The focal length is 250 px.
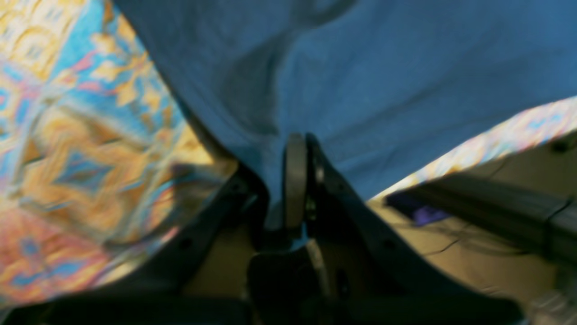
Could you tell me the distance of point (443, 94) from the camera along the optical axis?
208 mm

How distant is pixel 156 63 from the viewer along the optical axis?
0.573ft

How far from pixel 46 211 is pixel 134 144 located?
8.2 centimetres

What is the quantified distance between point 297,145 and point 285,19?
4.45 inches

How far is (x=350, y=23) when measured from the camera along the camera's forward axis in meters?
0.18

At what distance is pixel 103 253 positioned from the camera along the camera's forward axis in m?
0.19

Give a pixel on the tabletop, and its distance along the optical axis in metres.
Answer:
[68,136], 0.172 metres

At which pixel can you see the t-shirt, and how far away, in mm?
[383, 68], 194 mm

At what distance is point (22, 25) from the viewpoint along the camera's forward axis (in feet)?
0.51

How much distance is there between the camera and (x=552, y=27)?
0.700ft

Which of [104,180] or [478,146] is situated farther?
[478,146]

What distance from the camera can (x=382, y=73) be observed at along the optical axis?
19.4cm

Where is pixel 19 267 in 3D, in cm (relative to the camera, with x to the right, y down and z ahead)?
(-20.8, 7.8, 18.1)

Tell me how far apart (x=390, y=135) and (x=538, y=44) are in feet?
0.54

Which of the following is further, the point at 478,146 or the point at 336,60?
the point at 478,146

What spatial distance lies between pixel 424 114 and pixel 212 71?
0.563 ft

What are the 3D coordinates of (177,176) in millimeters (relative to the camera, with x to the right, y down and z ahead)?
(-90, 9, 192)

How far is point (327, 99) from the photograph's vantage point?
0.19 m
